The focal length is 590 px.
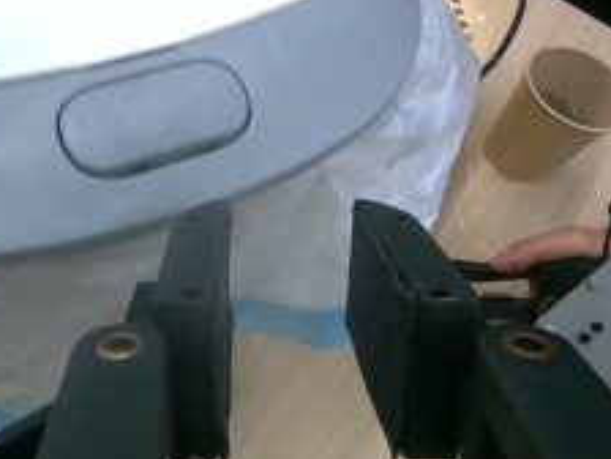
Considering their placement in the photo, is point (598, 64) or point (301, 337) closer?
point (301, 337)

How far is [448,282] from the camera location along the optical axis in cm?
8.1

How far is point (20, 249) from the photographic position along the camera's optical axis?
0.109 m

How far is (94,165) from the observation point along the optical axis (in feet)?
0.384

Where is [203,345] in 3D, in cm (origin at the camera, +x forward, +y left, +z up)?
(7.6, 1.3, -1.5)

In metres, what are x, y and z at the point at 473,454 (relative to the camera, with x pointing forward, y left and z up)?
(0.077, -0.021, -0.028)

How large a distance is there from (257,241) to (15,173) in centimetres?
6.7

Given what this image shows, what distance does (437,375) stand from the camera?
0.080 metres

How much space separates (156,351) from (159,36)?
88 mm

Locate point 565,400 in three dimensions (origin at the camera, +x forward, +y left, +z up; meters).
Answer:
(0.065, -0.027, -0.018)

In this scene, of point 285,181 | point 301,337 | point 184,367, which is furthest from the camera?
point 301,337

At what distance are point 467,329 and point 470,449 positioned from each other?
0.049 ft

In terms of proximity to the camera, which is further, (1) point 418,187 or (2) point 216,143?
(1) point 418,187

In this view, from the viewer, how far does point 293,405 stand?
0.351 meters

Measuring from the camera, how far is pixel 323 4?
0.151 metres

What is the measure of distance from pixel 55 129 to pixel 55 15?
3.1 centimetres

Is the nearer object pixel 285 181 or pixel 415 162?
pixel 285 181

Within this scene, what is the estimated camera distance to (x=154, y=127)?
0.124 meters

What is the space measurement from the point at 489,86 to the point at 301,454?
337mm

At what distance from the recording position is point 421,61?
16.3 centimetres

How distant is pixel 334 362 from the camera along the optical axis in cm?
37.0

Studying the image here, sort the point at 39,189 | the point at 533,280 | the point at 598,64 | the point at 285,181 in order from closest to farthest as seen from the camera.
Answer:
the point at 39,189
the point at 285,181
the point at 533,280
the point at 598,64

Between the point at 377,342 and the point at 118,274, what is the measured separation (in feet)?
0.205
